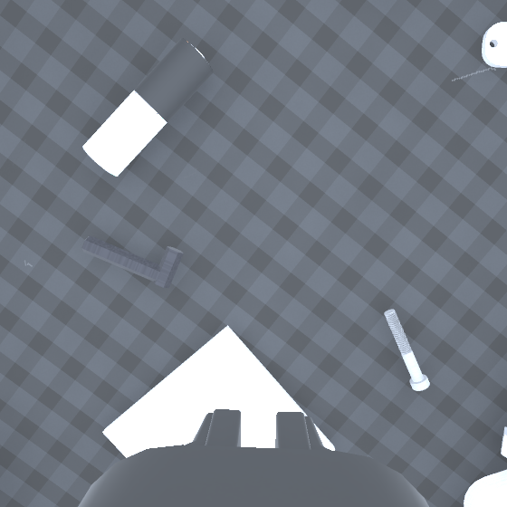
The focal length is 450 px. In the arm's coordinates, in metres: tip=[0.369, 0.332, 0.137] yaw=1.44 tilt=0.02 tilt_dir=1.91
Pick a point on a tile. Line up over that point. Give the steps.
Tile: at (203, 392)
Going straight down, the gripper lands at: (256, 346)
Offset right in the picture ≈ -0.028 m
Offset up in the picture ≈ -0.024 m
Picture right, in the arm's axes = (cos(yaw), sin(yaw)) = (cos(1.44), sin(1.44)) = (0.130, 0.991)
Picture up, in the arm's axes = (-sin(yaw), cos(yaw)) = (-0.991, 0.130)
Move = offset right × picture right + offset up × picture up = -0.028 × (0.130, 0.991) + (-0.024) × (-0.991, 0.130) = (0.020, -0.031) m
New position = tip + move = (0.369, 0.332) + (0.020, -0.031) = (0.389, 0.301) m
Length of the move = √(0.020² + (-0.031)²) = 0.037 m
Lined up to begin with (within 0.02 m)? 0.037 ≥ 0.02, so no
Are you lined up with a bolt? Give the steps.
Bolt: at (406, 352)
Going straight down, the gripper lands at: (256, 346)
Offset right in the picture ≈ 0.079 m
Offset up in the picture ≈ 0.001 m
Picture right, in the arm's axes = (cos(yaw), sin(yaw)) = (cos(1.44), sin(1.44)) = (0.130, 0.991)
Picture up, in the arm's axes = (-sin(yaw), cos(yaw)) = (-0.991, 0.130)
Move = offset right × picture right + offset up × picture up = 0.079 × (0.130, 0.991) + 0.001 × (-0.991, 0.130) = (0.009, 0.078) m
New position = tip + move = (0.369, 0.332) + (0.009, 0.078) = (0.378, 0.410) m
Length of the move = √(0.009² + 0.078²) = 0.079 m
Lined up (within 0.02 m)? 0.079 ≥ 0.02, so no
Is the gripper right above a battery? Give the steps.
Battery: at (148, 108)
Going straight down, the gripper lands at: (256, 346)
Offset right in the picture ≈ -0.053 m
Offset up in the picture ≈ 0.119 m
Picture right, in the arm's axes = (cos(yaw), sin(yaw)) = (cos(1.44), sin(1.44)) = (0.130, 0.991)
Picture up, in the arm's axes = (-sin(yaw), cos(yaw)) = (-0.991, 0.130)
Move = offset right × picture right + offset up × picture up = -0.053 × (0.130, 0.991) + 0.119 × (-0.991, 0.130) = (-0.125, -0.037) m
New position = tip + move = (0.369, 0.332) + (-0.125, -0.037) = (0.244, 0.295) m
Length of the move = √((-0.125)² + (-0.037)²) = 0.130 m
Lined up (within 0.02 m)? 0.130 ≥ 0.02, so no
